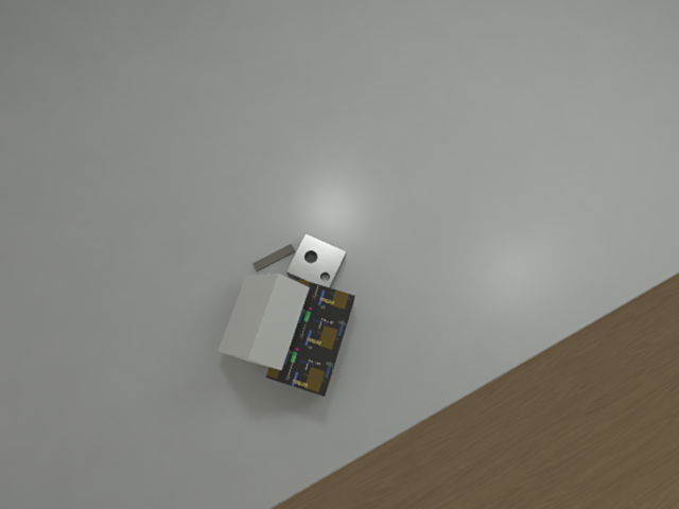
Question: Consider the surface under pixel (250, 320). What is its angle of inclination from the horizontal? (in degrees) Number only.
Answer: 54

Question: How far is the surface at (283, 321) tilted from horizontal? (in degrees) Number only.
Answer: 36

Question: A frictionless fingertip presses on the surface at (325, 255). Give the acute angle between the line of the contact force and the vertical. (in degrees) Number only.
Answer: 0

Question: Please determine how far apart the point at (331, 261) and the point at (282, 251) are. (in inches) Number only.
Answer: 3.0

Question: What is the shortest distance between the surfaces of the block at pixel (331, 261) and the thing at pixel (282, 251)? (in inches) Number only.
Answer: 0.2

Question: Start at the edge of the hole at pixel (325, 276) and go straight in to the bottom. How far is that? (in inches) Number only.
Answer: 0.5

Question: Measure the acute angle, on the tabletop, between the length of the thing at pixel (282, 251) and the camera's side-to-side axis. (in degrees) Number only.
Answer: 29

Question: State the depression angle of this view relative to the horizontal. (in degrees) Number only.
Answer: 73

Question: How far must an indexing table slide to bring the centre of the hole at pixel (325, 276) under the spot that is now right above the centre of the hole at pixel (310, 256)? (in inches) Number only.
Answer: 1.4

